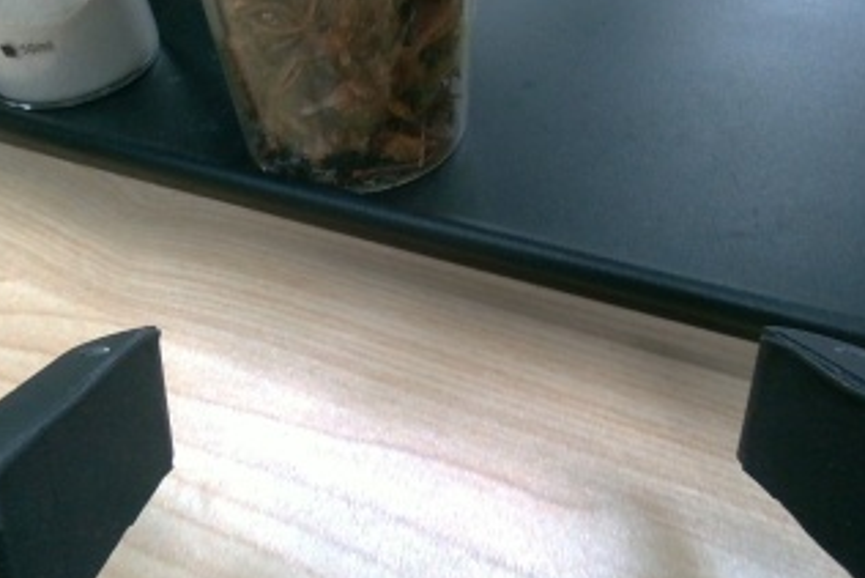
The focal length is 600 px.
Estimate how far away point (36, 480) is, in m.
0.060
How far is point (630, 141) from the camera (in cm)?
16.5
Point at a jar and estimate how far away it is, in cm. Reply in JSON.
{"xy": [343, 50], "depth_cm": 13.0}
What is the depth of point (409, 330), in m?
0.141
